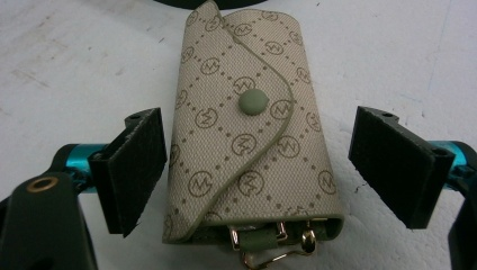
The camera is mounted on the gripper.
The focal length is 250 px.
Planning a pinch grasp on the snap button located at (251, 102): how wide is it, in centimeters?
1.0 cm
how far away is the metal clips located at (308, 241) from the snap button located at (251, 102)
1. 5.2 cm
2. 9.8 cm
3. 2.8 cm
1. 5.2 cm
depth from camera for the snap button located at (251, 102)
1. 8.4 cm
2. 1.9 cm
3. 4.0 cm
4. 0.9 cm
1. 8.4 cm
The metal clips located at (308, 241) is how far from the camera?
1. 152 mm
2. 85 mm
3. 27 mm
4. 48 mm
2. 85 mm
